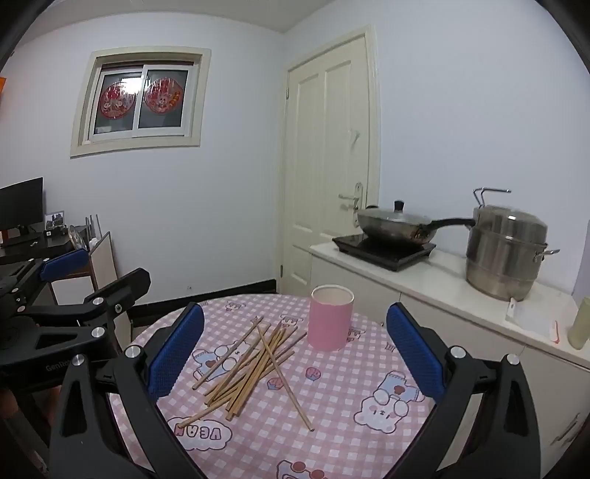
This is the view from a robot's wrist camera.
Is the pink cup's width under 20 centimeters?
Yes
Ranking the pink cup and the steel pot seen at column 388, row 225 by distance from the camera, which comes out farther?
The steel pot
